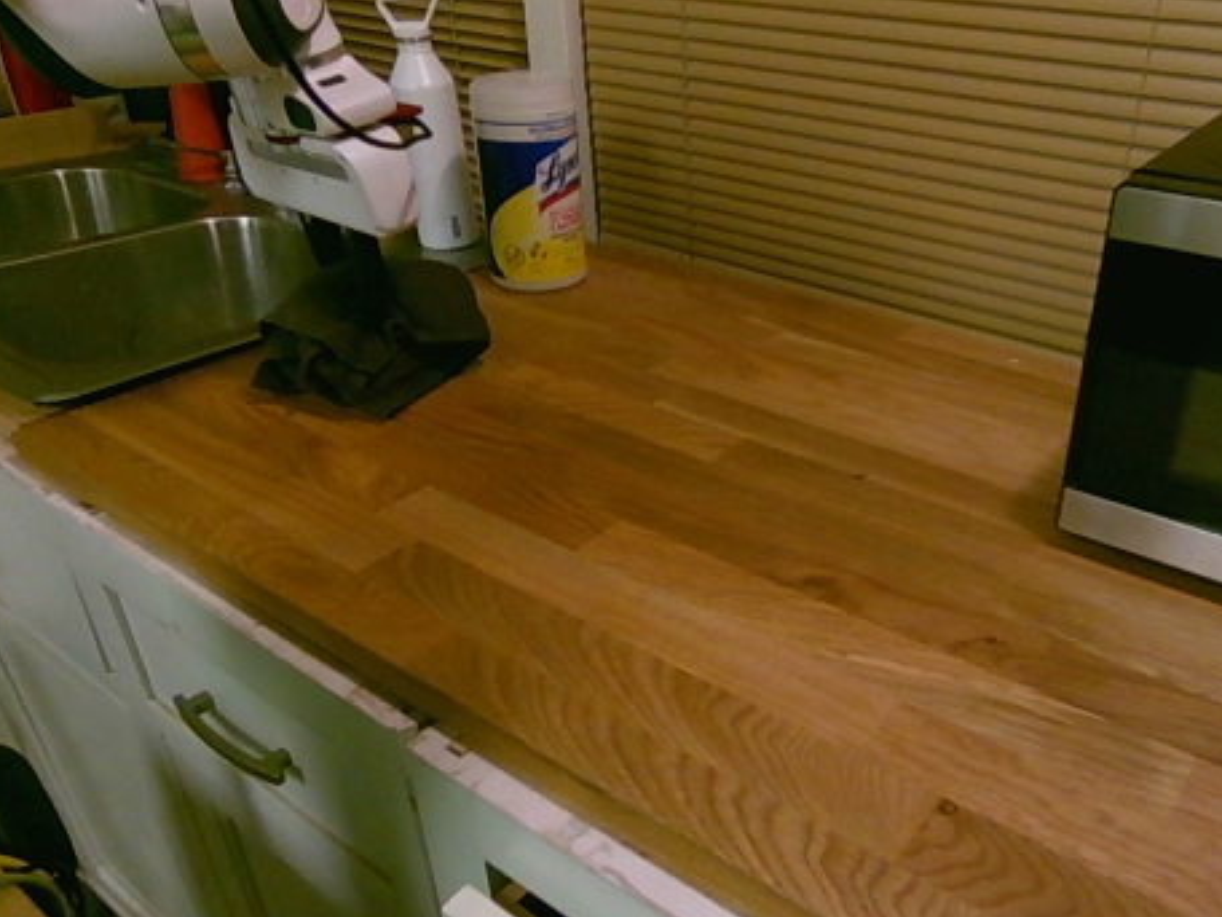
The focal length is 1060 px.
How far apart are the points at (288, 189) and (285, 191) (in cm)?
0.7
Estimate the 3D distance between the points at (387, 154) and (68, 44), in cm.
19.9
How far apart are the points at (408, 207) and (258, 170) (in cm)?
16.7
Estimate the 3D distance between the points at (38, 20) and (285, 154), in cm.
20.3
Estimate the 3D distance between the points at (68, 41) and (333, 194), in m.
0.192
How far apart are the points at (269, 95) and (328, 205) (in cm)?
8.9
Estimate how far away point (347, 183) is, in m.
0.781
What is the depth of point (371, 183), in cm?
76.6
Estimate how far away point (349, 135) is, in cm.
75.8
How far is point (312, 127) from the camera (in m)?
0.745
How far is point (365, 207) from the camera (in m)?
0.775
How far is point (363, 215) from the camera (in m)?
0.788
